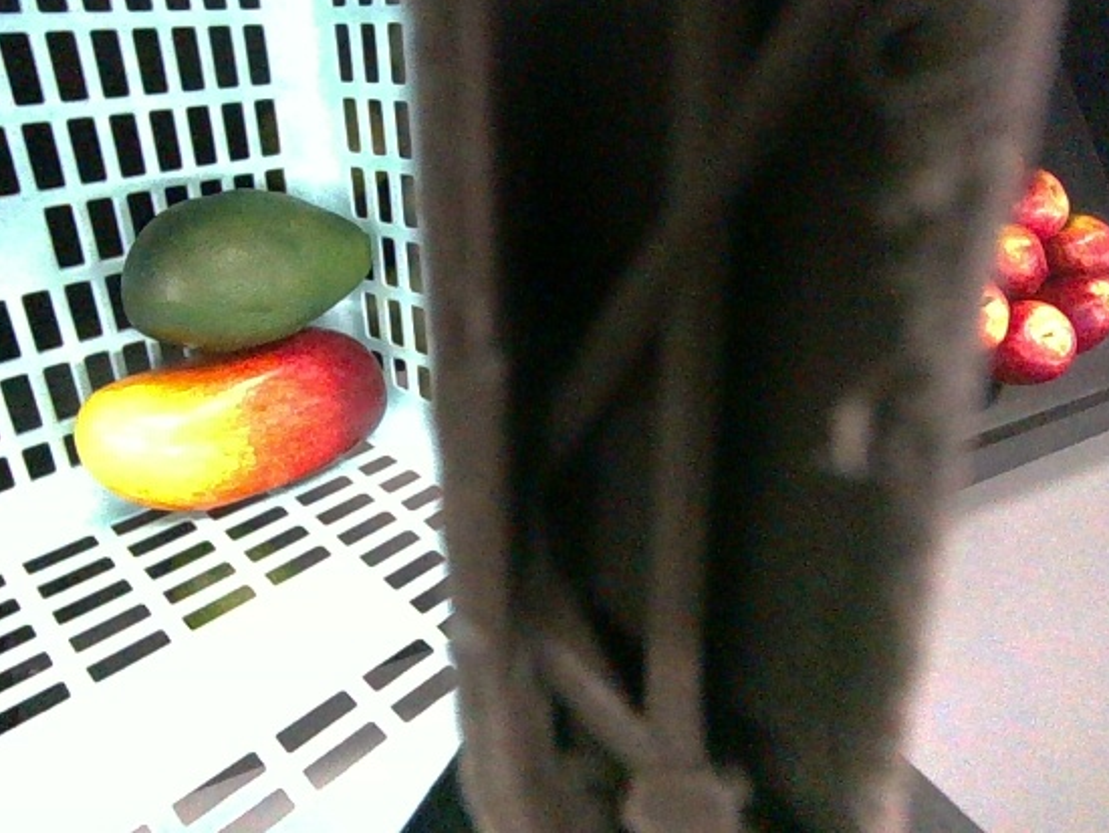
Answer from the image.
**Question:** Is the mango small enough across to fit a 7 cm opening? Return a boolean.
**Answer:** True

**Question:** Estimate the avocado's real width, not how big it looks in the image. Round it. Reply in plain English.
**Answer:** 6 cm

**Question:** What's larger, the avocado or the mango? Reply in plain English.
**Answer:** The bigger one is the mango.

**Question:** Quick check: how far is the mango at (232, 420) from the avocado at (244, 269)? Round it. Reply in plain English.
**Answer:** Roughly 5 cm.

